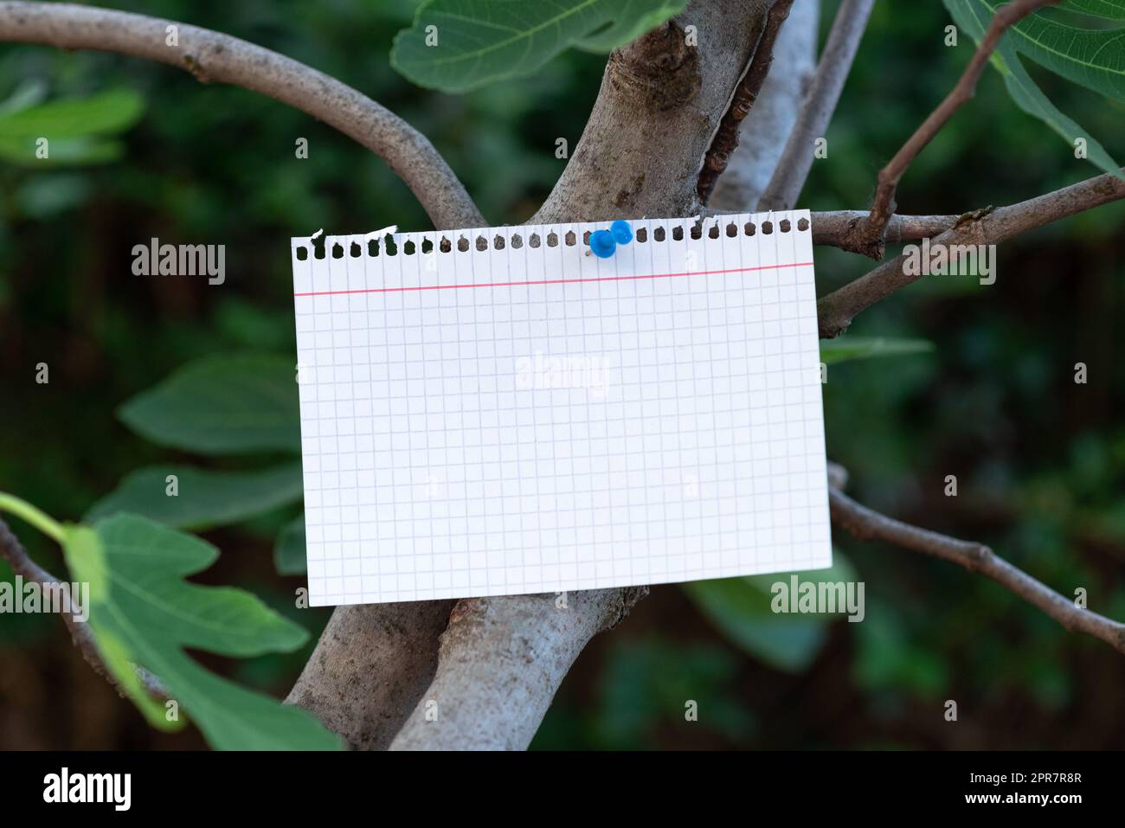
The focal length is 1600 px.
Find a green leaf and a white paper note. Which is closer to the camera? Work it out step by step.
Green leaf: pixel (178, 625), depth ≈ 41.4 cm
White paper note: pixel (558, 409), depth ≈ 47.2 cm
Depths: 41.4 < 47.2
Closer to the camera: green leaf
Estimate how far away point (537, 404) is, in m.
0.472
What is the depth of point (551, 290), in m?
0.471
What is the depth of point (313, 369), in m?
0.473
